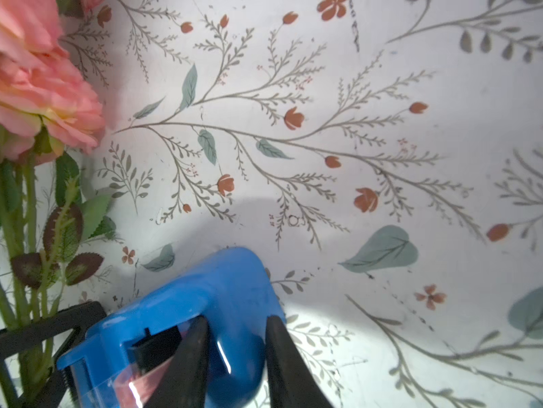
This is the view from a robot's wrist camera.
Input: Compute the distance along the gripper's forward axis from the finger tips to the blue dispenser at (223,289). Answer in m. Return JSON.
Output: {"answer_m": 0.010}
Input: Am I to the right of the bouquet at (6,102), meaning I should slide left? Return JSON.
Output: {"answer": true}
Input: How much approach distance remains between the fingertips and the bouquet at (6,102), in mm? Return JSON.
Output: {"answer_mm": 56}
